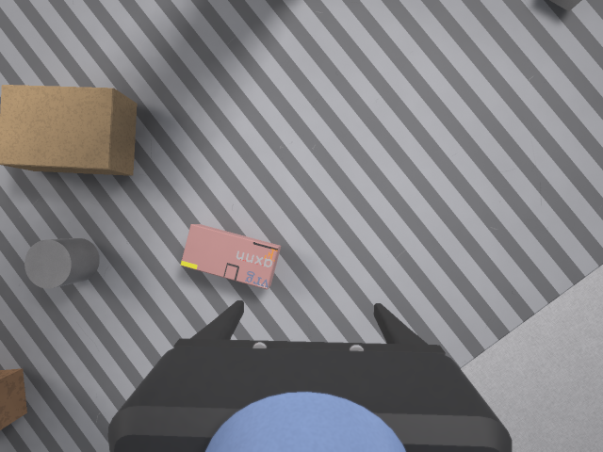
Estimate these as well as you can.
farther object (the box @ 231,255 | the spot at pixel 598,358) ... spot at pixel 598,358
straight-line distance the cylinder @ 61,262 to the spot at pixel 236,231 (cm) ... 14
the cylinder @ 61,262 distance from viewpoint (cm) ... 25
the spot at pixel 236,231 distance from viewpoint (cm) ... 28
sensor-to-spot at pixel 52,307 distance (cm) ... 29
